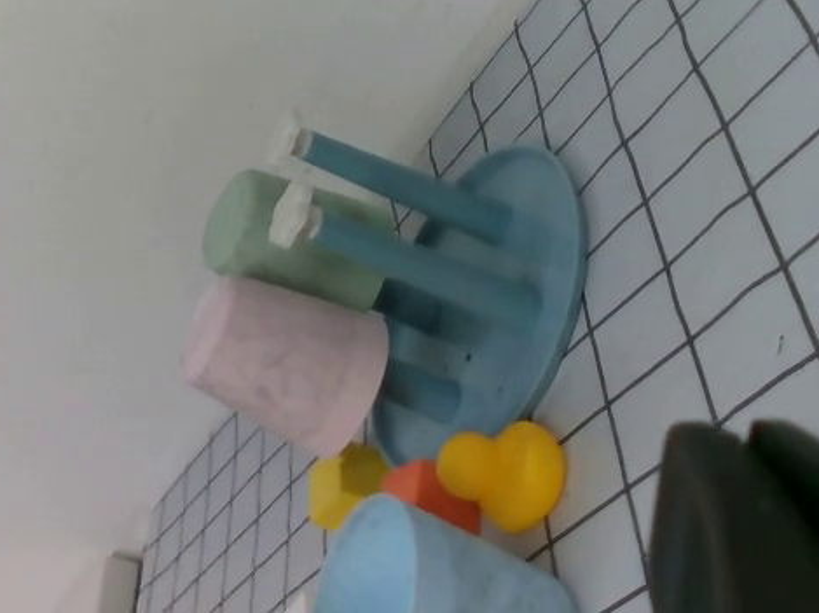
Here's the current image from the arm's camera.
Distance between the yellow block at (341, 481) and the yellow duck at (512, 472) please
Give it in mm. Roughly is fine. 104 mm
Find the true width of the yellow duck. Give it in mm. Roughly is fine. 41 mm
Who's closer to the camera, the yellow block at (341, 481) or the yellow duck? The yellow duck
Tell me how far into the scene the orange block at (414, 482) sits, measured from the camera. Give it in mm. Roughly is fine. 413 mm
